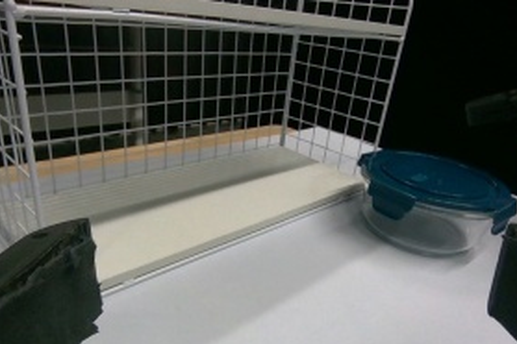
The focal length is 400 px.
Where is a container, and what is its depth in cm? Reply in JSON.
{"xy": [436, 202], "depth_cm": 35.8}
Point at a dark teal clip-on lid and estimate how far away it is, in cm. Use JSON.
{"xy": [416, 178], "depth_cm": 39.5}
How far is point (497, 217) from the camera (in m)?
0.37
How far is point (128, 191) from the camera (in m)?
0.42
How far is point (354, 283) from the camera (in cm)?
34.6
